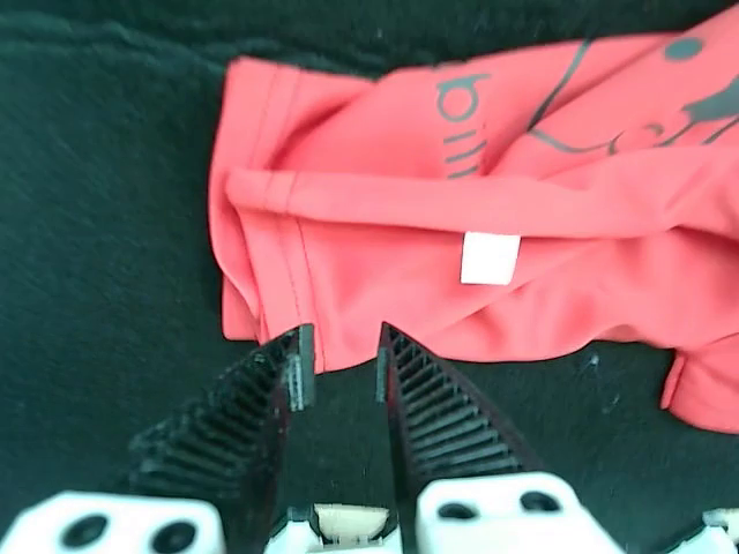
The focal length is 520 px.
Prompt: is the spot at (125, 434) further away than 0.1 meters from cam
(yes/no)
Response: yes

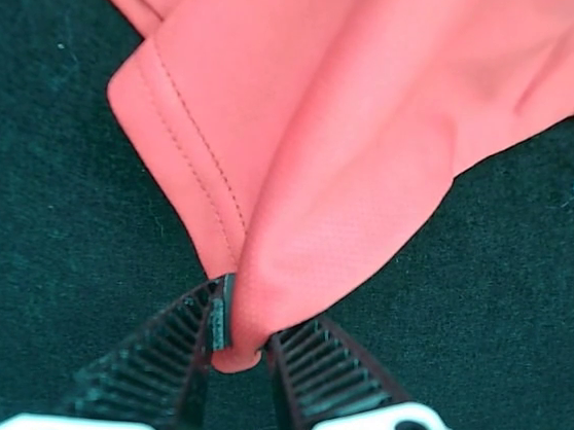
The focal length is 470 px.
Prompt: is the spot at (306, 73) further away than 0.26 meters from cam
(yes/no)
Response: no

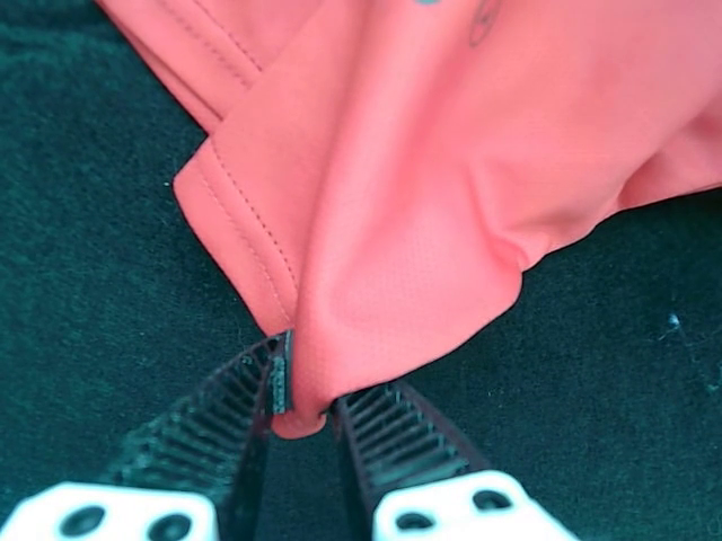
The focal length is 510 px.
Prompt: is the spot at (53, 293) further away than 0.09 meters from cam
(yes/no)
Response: yes

